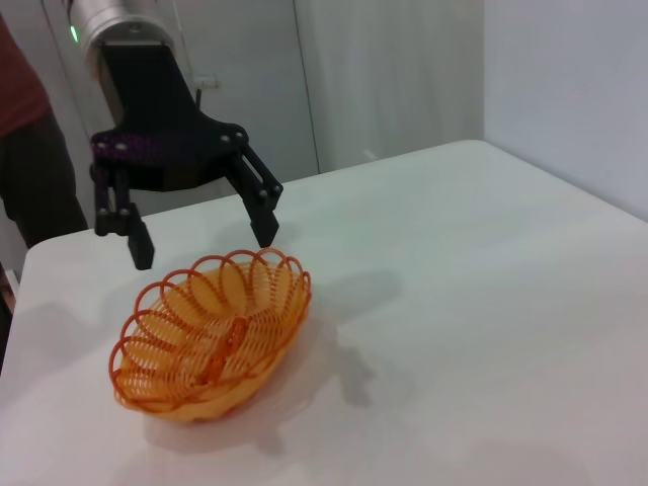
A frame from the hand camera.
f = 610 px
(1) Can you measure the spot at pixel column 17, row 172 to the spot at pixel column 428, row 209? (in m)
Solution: Close to 0.826 m.
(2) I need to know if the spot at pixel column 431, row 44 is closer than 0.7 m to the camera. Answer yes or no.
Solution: no
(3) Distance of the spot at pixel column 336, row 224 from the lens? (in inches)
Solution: Close to 26.9 in.
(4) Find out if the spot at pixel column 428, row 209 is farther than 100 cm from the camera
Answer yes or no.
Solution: no
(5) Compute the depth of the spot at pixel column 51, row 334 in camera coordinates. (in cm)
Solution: Somewhere near 54.8 cm.
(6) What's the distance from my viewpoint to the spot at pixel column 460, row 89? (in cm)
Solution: It's about 124.2 cm away.
